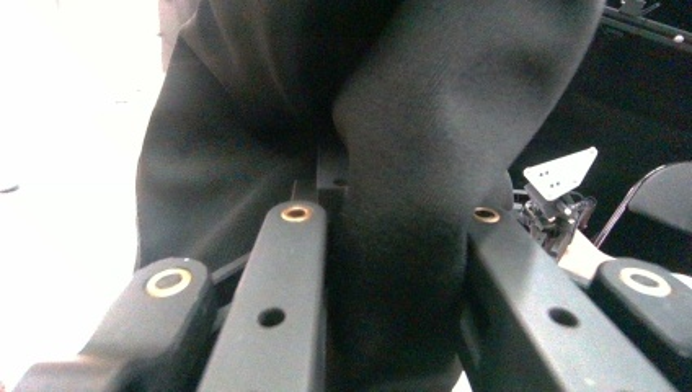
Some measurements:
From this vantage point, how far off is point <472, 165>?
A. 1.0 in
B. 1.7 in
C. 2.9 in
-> C.
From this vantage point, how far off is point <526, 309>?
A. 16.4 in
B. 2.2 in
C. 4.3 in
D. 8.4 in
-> B.
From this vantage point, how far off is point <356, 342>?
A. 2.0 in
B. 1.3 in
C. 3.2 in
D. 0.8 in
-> C.
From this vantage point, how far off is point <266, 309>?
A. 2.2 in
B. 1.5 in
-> A.
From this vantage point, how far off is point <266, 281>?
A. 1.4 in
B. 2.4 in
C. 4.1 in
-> B.
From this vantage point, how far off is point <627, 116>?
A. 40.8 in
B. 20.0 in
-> A.
